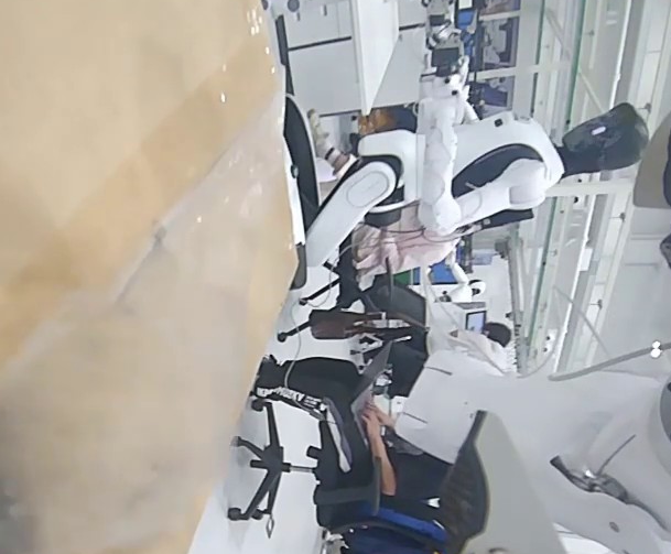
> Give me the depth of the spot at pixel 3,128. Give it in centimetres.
Looks like 11.8 centimetres.
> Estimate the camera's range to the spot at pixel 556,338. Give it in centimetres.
Estimated at 657.4 centimetres.
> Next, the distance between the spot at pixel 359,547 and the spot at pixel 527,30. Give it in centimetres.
It comes to 581.0 centimetres.
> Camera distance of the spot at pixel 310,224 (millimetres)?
It's roughly 2201 millimetres from the lens.
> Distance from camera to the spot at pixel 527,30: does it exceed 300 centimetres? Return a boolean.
True
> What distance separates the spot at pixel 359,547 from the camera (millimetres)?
I'd estimate 2531 millimetres.
